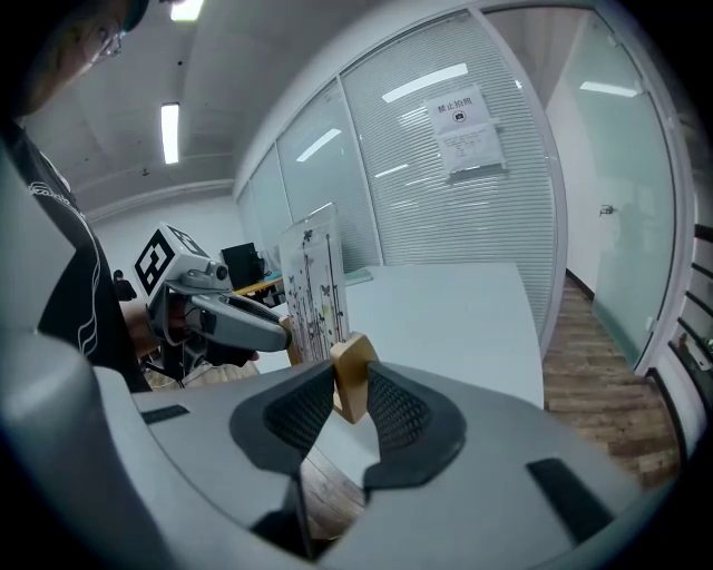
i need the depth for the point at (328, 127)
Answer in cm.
116.4
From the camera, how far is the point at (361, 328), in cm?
51.1
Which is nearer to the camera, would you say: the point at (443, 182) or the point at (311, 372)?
point at (311, 372)
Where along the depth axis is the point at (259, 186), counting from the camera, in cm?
226.7
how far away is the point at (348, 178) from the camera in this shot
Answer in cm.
124.7
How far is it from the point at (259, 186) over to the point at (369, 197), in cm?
215.0
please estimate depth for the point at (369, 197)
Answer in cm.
117.7
